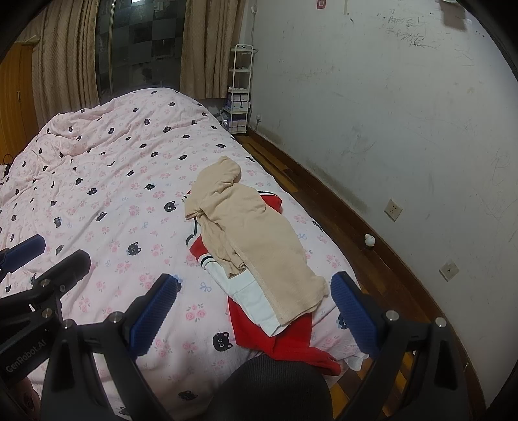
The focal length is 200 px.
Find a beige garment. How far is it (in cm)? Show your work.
Pixel: (243, 233)
Opposite edges: (223, 267), (285, 218)
Size in the image = sqrt((285 - 223)^2 + (267 - 218)^2) = 79 px
Real size: about 13.2 cm
Distance = focal length * real size / size in the image = 200 * 13.2 / 79 = 33.4 cm
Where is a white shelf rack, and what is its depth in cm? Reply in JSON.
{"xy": [232, 114], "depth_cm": 189.5}
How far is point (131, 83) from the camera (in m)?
1.403
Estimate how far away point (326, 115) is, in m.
1.082
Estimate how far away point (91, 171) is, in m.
0.494
